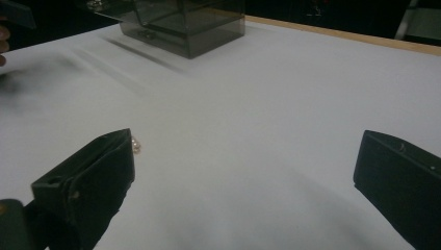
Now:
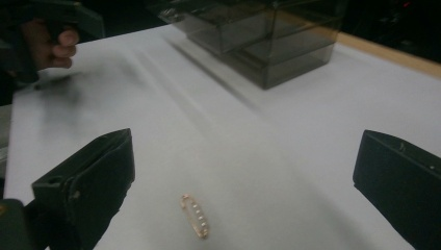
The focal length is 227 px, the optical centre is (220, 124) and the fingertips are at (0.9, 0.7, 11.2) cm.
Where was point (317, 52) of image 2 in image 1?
[232, 26]
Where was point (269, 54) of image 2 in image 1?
[186, 26]
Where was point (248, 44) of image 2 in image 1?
[163, 16]
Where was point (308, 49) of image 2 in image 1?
[221, 22]
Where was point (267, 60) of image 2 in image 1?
[185, 32]
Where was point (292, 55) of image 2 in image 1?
[208, 27]
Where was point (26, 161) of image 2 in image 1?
out of view
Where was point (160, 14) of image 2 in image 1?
[87, 5]
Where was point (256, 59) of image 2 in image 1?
[176, 33]
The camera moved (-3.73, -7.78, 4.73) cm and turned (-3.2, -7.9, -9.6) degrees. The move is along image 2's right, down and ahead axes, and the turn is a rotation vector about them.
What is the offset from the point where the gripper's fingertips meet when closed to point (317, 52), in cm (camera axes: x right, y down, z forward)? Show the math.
Match in image 1: (232, 26)
Lens distortion: small
With the camera's turn undone = (232, 26) rotated by (3.2, 7.9, 9.6) degrees = (283, 14)
Shift in y = 14 − 52 = -38 px
Pixels from centre = 14 − 124 = -110 px
Depth = (focal length × move down − pixels from centre × move ahead) ÷ shift = (227 × (-7.78) − (-110) × 4.73) ÷ (-38) = (-1766.06 − (-520.3)) ÷ (-38) = -1245.76 ÷ (-38) = 32.8 cm
Right of the camera ≈ 14.3 cm
Down from the camera ≈ -10.5 cm
From the fingertips = (right, down, depth) − fingertips = (14.3, -10.5, 32.8) − (0.9, 0.7, 11.2) = (13.4, -11.2, 21.6) cm
Between the fingers? no
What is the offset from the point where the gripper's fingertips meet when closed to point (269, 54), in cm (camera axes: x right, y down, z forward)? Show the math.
Match in image 1: (186, 26)
Lens distortion: small
With the camera's turn undone = (186, 26) rotated by (3.2, 7.9, 9.6) degrees = (235, 9)
Shift in y = 9 − 54 = -45 px
Pixels from centre = 9 − 124 = -115 px
Depth = (focal length × move down − pixels from centre × move ahead) ÷ shift = (227 × (-7.78) − (-115) × 4.73) ÷ (-45) = (-1766.06 − (-543.95)) ÷ (-45) = -1222.11 ÷ (-45) = 27.2 cm
Right of the camera = (x − centre x) × depth ÷ focal length = (269 − 220) × 27.2 ÷ 227 = 5.9 cm
Down from the camera = (y − centre y) × depth ÷ focal length = (54 − 124) × 27.2 ÷ 227 = -8.4 cm
From the fingertips = (right, down, depth) − fingertips = (5.9, -8.4, 27.2) − (0.9, 0.7, 11.2) = (5.0, -9.1, 16.0) cm
Between the fingers? no
